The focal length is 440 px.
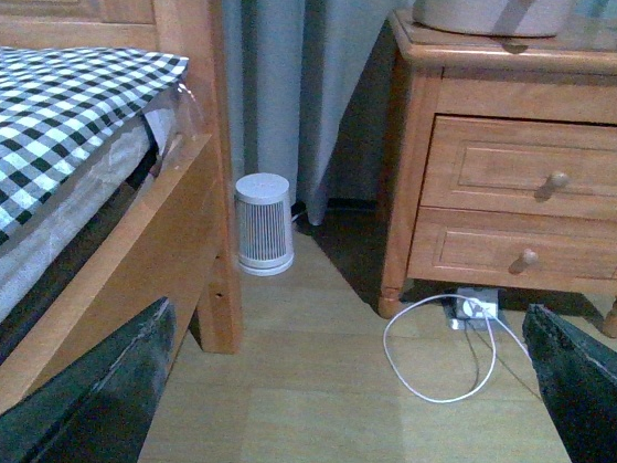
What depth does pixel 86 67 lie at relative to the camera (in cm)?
39.3

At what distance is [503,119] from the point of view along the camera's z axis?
608mm

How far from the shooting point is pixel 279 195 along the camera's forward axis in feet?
2.887

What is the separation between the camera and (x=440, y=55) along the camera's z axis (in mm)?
556

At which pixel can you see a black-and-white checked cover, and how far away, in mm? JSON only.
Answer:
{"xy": [34, 119], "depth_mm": 284}

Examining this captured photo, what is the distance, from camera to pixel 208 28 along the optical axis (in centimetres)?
45.8

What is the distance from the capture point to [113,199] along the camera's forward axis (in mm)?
365

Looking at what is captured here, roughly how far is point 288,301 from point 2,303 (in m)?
0.686

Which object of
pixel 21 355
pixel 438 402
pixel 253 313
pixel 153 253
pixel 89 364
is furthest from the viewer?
pixel 253 313

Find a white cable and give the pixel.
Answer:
(443,401)

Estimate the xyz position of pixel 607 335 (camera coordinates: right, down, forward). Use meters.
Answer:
(0.558, 0.194, 0.815)

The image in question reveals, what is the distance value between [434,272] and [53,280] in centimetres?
62.1

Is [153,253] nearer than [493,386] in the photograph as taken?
Yes

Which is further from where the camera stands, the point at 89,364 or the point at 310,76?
the point at 310,76

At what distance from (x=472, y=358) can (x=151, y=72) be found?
68.6cm

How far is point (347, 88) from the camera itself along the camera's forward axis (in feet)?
3.157

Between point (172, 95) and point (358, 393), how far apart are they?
0.534 metres

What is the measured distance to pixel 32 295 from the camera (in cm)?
27.8

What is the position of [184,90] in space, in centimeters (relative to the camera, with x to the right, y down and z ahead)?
(-13.3, -15.2, 47.1)
